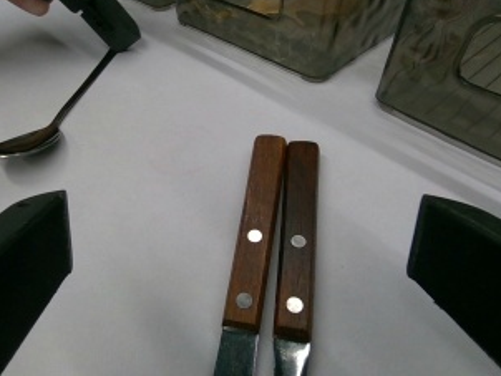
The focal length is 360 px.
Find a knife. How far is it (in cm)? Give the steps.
Location: (252, 295)
Opposite edges: (235, 253), (269, 259)
Span in pixels = √((269 - 235)² + (259 - 253)²) = 35 px
Real span ≈ 1.3 cm
Depth = focal length · real span / span in pixels = 360 · 1.3 / 35 = 13.4 cm
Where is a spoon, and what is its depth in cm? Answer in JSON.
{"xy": [30, 143], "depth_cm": 20.4}
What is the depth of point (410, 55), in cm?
17.7
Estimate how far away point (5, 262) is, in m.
0.07
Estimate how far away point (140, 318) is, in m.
0.14
